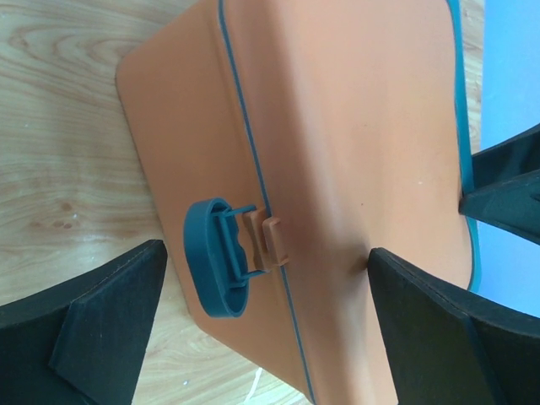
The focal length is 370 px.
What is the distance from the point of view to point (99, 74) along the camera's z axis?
22.3 cm

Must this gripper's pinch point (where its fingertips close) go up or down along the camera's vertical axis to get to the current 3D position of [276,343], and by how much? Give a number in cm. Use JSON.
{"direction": "down", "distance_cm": 5.3}

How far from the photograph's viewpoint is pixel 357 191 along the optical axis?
5.82 inches

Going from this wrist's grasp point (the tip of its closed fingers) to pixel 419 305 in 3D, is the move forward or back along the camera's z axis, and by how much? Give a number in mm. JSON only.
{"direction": "back", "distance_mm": 51}

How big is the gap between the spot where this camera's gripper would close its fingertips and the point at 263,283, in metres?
0.031

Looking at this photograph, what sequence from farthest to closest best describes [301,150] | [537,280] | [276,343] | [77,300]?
1. [537,280]
2. [276,343]
3. [301,150]
4. [77,300]

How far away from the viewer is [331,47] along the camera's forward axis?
13.4 centimetres

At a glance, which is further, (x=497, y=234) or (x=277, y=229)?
(x=497, y=234)

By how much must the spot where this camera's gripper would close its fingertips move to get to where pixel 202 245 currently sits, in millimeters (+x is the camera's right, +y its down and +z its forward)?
(-22, -4, -16)

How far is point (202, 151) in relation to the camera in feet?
0.583

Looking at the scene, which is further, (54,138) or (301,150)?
(54,138)

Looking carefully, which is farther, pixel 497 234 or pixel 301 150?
pixel 497 234

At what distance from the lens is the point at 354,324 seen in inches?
6.02

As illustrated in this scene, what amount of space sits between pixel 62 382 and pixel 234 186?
0.103 meters

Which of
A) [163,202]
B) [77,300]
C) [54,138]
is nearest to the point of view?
[77,300]

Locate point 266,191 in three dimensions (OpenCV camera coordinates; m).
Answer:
(-0.002, -0.005, 0.149)

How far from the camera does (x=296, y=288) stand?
0.157 metres

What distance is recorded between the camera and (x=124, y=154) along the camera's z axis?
0.236m

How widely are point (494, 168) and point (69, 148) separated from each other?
0.922 ft

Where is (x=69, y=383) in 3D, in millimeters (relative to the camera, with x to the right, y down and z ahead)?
(-44, 40, 78)

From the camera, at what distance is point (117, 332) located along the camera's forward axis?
10.4 centimetres

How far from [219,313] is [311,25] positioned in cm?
11.0

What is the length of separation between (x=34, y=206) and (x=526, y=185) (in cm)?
27.5

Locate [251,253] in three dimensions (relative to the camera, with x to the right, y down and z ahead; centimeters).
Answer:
(-0.8, 2.2, 15.7)

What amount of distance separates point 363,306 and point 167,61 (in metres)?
0.146

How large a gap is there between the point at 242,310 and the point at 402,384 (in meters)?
0.065

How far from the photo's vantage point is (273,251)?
0.151 meters
